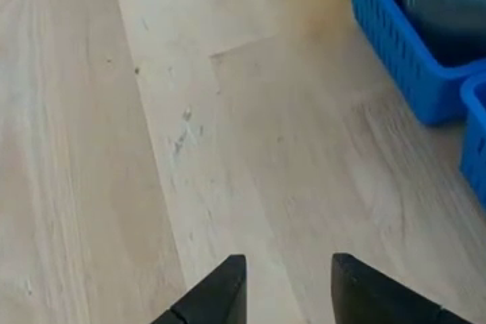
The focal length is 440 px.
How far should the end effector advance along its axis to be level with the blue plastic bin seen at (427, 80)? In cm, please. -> 9.7
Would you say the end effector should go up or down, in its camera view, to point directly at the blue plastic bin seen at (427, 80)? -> up
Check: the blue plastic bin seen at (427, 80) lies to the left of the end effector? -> No
